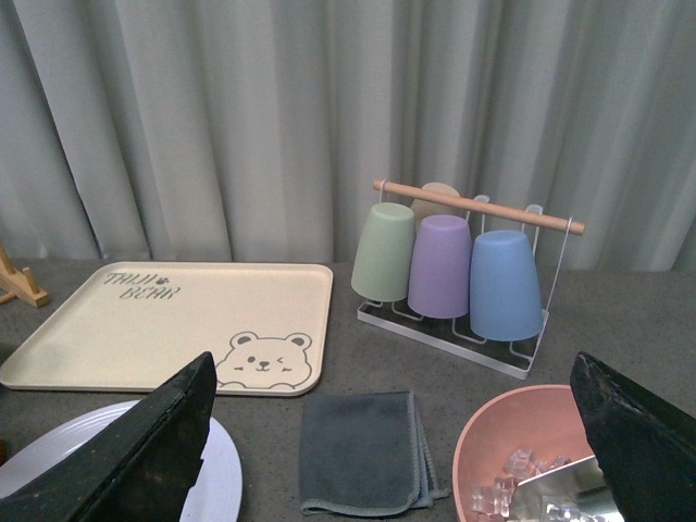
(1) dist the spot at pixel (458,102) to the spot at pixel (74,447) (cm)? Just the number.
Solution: 62.2
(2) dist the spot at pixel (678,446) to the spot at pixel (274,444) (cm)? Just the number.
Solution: 41.2
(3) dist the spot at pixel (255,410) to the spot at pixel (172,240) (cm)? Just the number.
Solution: 38.2
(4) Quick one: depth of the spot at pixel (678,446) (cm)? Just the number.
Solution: 7.1
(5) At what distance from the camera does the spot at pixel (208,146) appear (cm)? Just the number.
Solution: 65.0
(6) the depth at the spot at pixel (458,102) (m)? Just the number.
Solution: 0.621
